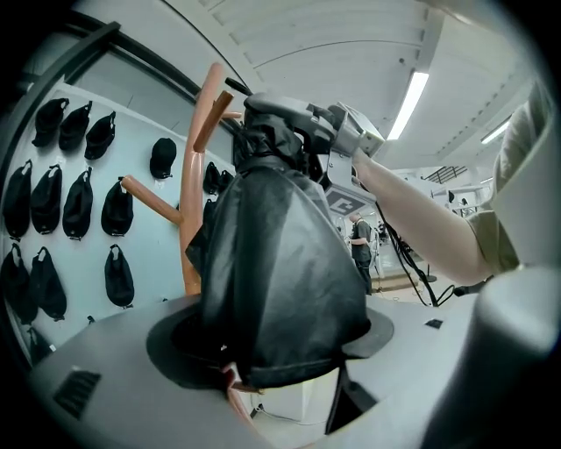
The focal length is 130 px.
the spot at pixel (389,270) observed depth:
2.33m
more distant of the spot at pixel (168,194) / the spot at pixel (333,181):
the spot at pixel (168,194)
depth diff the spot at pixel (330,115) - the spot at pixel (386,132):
-1.20m
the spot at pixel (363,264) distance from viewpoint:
2.01m
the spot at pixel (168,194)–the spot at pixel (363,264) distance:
2.65m
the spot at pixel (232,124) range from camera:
1.22m
